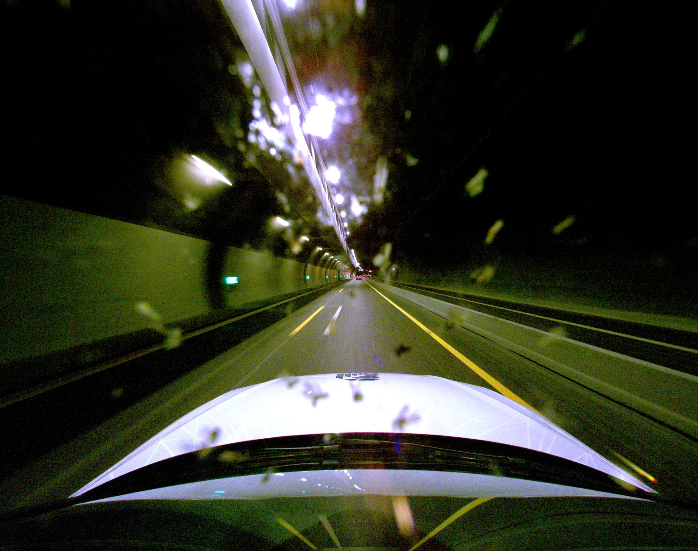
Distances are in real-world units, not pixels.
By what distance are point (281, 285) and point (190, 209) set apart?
1319 centimetres

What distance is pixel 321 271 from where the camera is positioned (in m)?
45.1

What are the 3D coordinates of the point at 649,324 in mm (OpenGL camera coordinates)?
(8563, -1457, -7563)

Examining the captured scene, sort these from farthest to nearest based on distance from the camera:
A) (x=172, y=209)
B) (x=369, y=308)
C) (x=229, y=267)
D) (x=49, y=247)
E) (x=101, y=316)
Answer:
(x=229, y=267) → (x=369, y=308) → (x=172, y=209) → (x=101, y=316) → (x=49, y=247)

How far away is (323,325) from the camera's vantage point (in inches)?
317

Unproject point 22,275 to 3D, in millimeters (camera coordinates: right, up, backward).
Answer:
(-6379, -26, -5032)

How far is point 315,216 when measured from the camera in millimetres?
15613

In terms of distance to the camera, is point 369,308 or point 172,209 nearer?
point 172,209

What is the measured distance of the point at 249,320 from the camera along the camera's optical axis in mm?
9318

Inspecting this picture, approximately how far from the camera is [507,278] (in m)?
18.1

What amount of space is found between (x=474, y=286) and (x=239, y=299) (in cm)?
1894

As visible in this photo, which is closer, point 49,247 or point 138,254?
point 49,247

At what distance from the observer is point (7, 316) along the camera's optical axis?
188 inches

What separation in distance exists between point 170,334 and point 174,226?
12.6ft

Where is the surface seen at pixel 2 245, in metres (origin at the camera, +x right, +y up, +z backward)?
(-6.36, 0.50, -4.73)

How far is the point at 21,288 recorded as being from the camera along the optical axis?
5027 mm

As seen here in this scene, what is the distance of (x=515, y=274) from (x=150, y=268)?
19.3 meters

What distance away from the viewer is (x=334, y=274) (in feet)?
223

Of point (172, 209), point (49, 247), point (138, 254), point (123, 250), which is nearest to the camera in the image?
point (49, 247)

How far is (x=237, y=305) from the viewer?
44.1 feet

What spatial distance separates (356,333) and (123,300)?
6445 mm

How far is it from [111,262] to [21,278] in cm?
185
